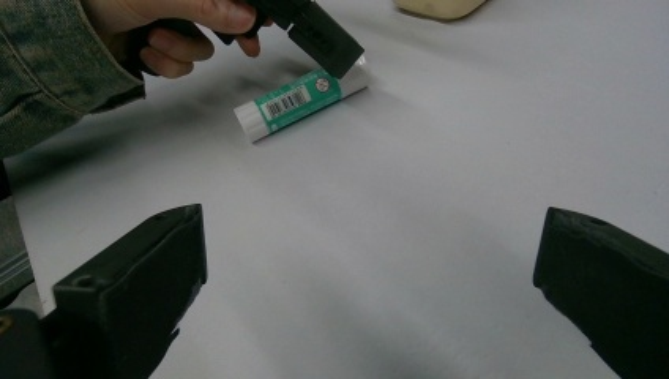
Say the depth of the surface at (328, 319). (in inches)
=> 6.0 in
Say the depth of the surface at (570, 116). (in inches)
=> 7.8 in
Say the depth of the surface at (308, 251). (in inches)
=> 6.9 in
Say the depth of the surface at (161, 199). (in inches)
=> 8.8 in
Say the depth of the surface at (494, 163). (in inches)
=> 7.4 in
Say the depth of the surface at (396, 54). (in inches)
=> 10.8 in
